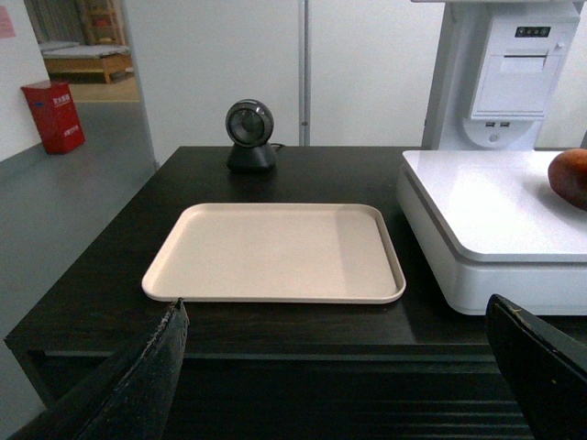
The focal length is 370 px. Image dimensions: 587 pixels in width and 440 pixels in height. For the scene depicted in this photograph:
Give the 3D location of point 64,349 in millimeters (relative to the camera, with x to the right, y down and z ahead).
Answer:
(-241, 123, 367)

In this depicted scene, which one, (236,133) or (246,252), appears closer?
(246,252)

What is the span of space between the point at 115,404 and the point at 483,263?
34.6 cm

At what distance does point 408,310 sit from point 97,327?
0.328 m

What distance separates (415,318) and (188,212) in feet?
1.209

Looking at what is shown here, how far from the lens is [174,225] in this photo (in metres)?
0.527

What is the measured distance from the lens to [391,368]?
362mm

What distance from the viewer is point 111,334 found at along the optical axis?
37.2cm

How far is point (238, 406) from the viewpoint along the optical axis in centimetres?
38.7

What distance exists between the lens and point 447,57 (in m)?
0.600

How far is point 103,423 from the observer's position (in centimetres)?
6.5

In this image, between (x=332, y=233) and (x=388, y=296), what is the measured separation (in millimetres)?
153

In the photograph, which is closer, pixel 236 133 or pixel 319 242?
pixel 319 242

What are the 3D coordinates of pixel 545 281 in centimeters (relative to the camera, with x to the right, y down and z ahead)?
(22.9, 5.2, 34.8)

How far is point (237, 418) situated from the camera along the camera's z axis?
39.6cm

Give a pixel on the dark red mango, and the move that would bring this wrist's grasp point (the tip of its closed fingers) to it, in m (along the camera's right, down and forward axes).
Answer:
(570, 179), offset (0.284, -0.076, 0.303)

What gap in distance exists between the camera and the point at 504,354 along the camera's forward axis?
92 mm

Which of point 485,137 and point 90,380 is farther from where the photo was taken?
point 485,137
